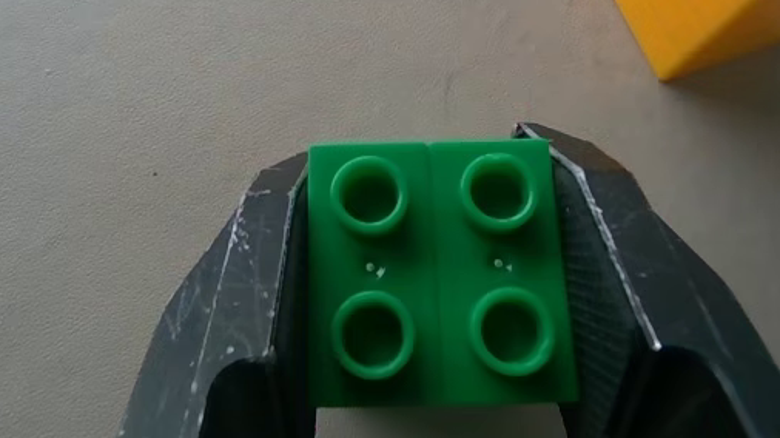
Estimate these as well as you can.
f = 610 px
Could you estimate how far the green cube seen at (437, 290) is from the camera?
about 8 cm

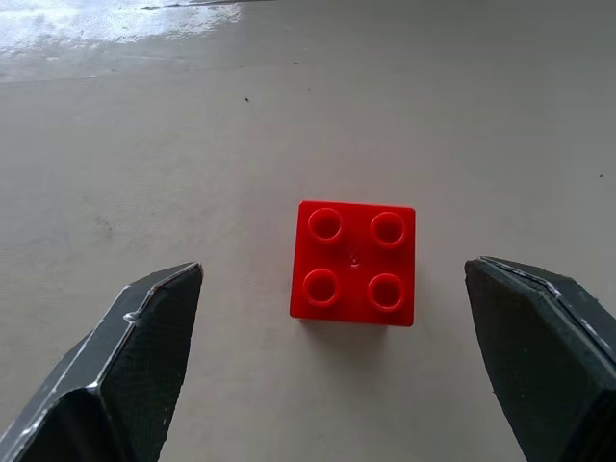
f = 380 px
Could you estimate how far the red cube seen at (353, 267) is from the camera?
about 10 cm

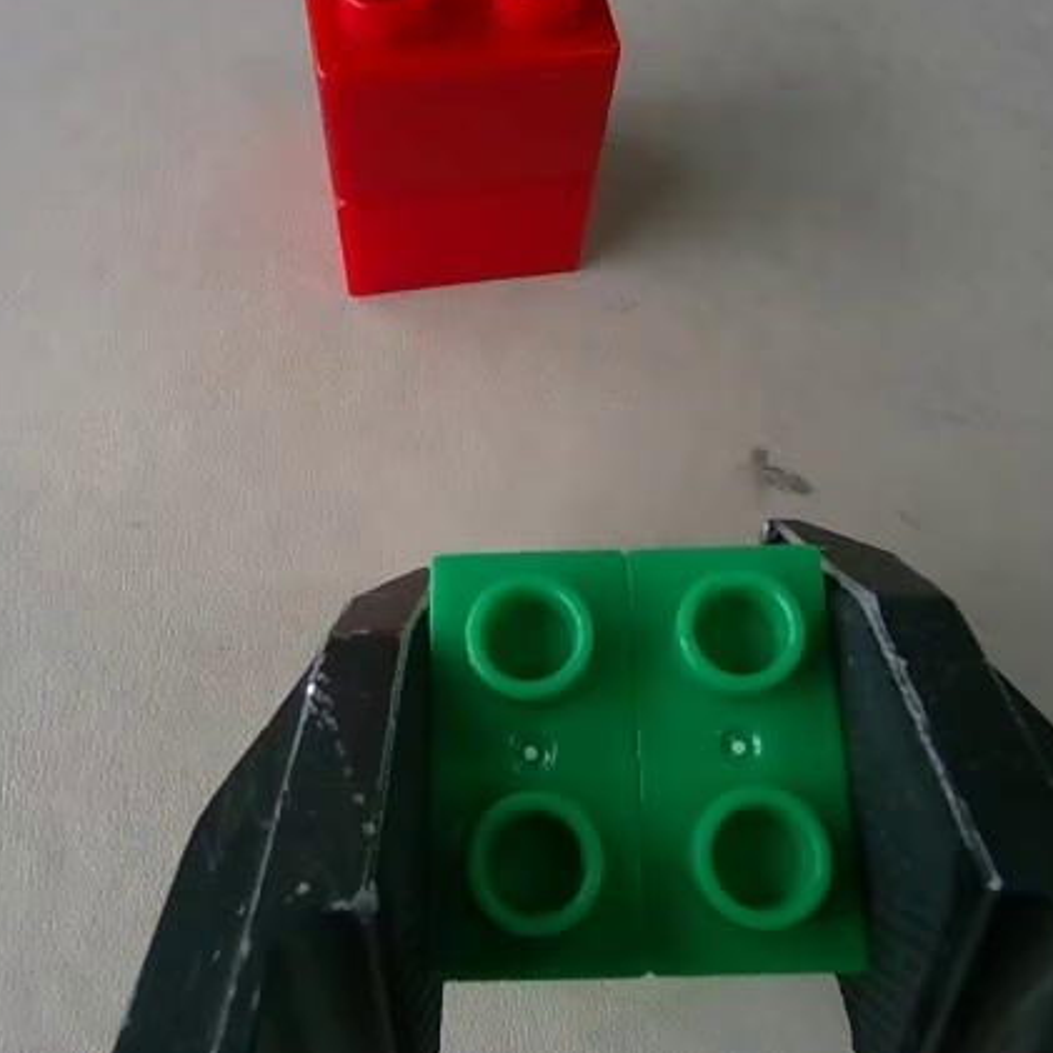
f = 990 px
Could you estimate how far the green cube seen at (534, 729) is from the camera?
about 8 cm

